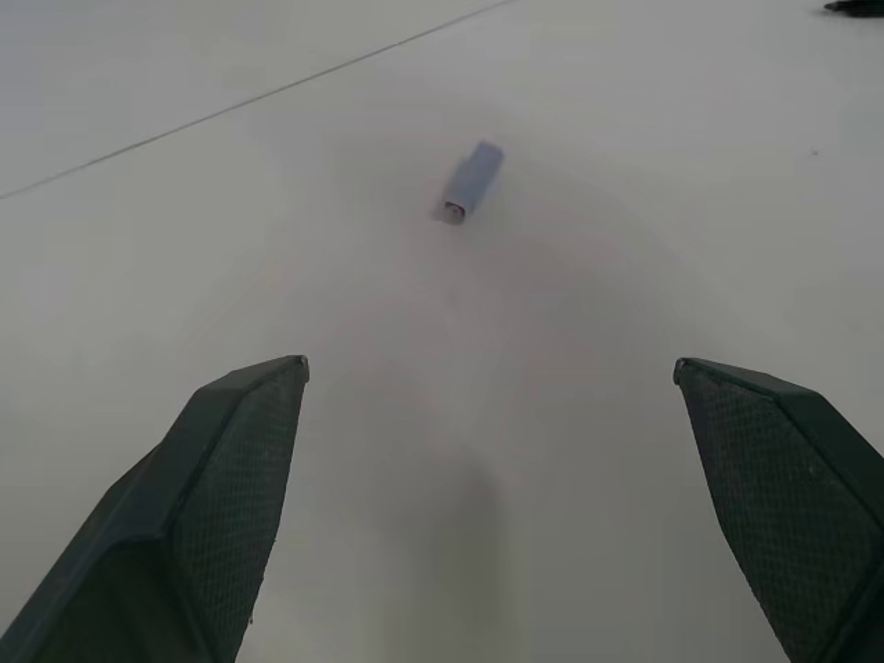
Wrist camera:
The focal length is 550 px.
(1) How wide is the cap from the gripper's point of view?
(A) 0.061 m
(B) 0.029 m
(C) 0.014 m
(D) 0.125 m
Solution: C
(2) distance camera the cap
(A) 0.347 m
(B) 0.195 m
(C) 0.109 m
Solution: B
